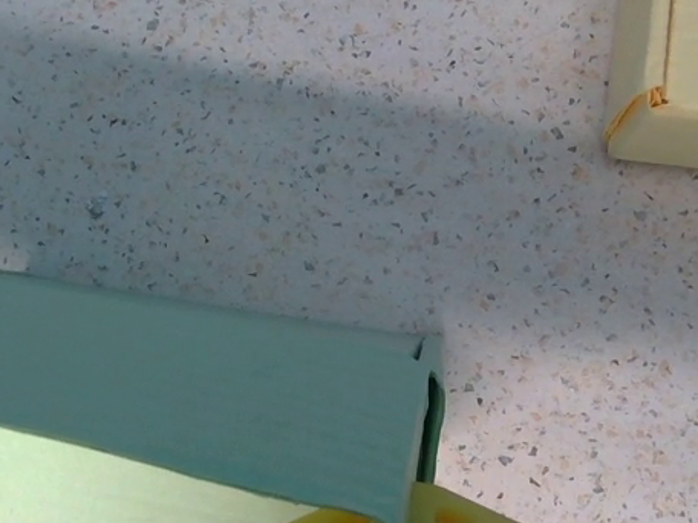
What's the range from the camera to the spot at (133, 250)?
9 in.
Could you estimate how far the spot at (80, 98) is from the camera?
9 in.
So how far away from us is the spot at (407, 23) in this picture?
9 in.
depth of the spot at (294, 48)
9 in.
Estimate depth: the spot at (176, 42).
9 in.
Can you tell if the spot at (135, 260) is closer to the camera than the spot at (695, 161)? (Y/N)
N.
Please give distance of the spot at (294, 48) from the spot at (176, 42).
2 in.
